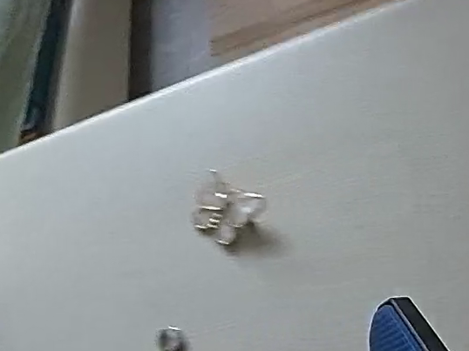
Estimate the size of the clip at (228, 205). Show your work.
Physical size: about 2.6 cm
Edges: (213, 236), (238, 188)
Size in the image = sqrt((238 - 213)^2 + (236 - 188)^2) = 54 px
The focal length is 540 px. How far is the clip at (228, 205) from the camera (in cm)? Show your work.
Depth = focal length * physical size / size in the image = 540 * 2.6 / 54 = 26.0 cm
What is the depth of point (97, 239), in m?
0.297
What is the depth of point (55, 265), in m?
0.303
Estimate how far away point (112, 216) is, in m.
0.301
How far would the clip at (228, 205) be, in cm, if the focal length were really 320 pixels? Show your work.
Depth = focal length * physical size / size in the image = 320 * 2.6 / 54 = 15.4 cm
